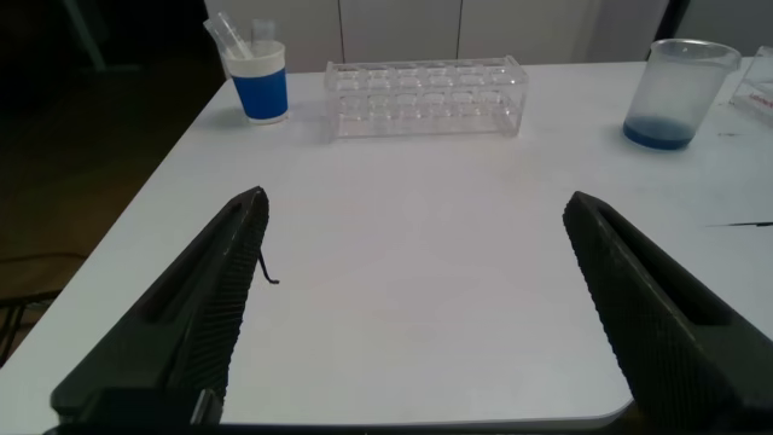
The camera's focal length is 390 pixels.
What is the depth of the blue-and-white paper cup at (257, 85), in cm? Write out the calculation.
Actual span ≈ 6.6 cm
Edges: (238, 93), (285, 74)
Span in pixels = √((285 − 238)² + (93 − 74)²) = 51 px
Depth = focal length × actual span ÷ span in pixels = 390 × 6.6 ÷ 51 = 50.5 cm
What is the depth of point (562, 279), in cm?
31.1
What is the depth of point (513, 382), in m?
0.250
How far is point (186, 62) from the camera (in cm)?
302.2
